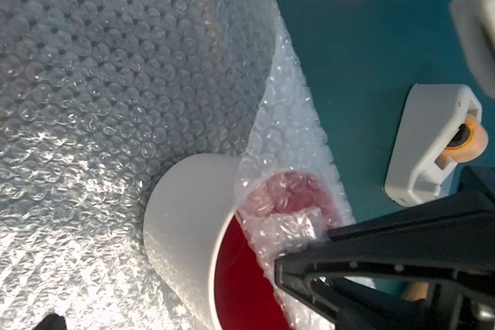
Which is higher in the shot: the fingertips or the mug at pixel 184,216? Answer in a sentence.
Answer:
In the shot, the mug at pixel 184,216 appears higher than the fingertips.
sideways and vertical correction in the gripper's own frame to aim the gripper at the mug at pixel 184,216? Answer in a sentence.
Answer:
The alignment correction needed for the mug at pixel 184,216 in the gripper's own frame is 1 centimetre to the left and 2 centimetres down.
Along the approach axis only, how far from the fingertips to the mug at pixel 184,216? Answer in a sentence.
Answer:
In the gripper's forward direction, the gap from the tips to the mug at pixel 184,216 measures 6 centimetres.
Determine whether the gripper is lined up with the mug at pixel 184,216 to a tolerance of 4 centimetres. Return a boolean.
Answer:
true
